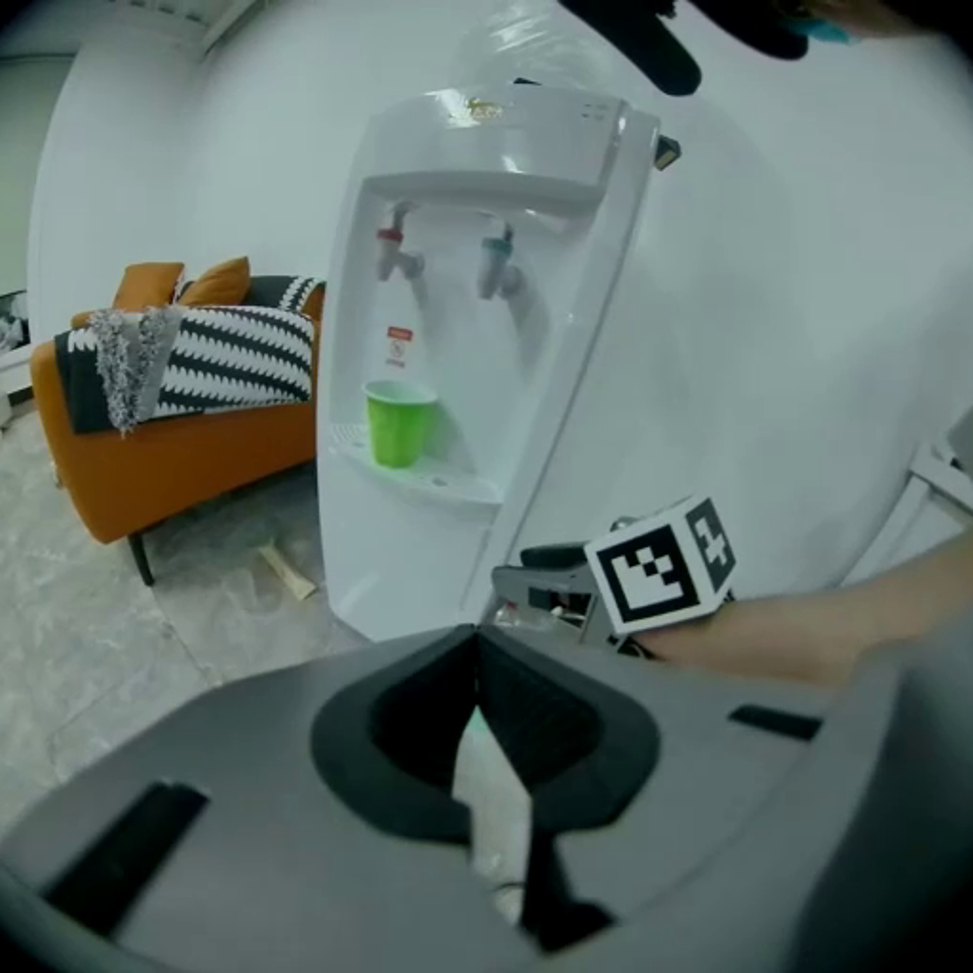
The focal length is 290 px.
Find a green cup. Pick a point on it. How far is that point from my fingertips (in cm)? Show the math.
Where the fingertips would meet: at (499, 618), depth ≈ 11.0 cm
Green cup: at (401, 422), depth ≈ 26.1 cm
Ahead = object depth - fingertip depth = 26.1 - 11.0 = 15.1 cm
Right of the fingertips ≈ -8.1 cm
Down from the fingertips ≈ -11.3 cm
Distance = sqrt(ahead^2 + right^2 + down^2) = sqrt(15.1^2 + (-8.1)^2 + (-11.3)^2) = 20.5 cm
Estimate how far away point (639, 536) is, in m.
0.161
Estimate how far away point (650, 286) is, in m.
0.382
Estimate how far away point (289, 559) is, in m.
0.652
